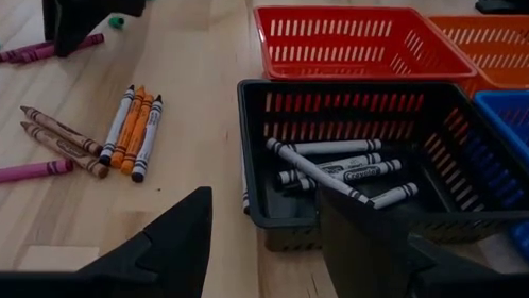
Moving the red plastic basket at pixel (x=346, y=44) toward the pale grey crayon at pixel (x=302, y=163): up or down, as seen in the picture? Answer in JSON. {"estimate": "down"}
in this photo, which way does the black basket at pixel (x=481, y=195) have to slide to end up at the red plastic basket at pixel (x=346, y=44): right or left? Answer in JSON. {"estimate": "left"}
In camera-relative terms, what left/right, up/down and forward/back movement carries the pale grey crayon at pixel (x=302, y=163) to the position of the orange crayon at pixel (x=138, y=130)? Give it in inches. Count right and down and forward as positive. Answer in JSON. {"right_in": -4.7, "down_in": -0.9, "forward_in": 1.2}
If the robot picked up the black basket at pixel (x=481, y=195) and set it down at the red plastic basket at pixel (x=346, y=44), would the object move farther from the camera or closer to the camera? Answer in JSON. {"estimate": "farther"}
Vertically in the image, from the black basket at pixel (x=481, y=195) to the red plastic basket at pixel (x=346, y=44): up or down? Answer in JSON. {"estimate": "up"}
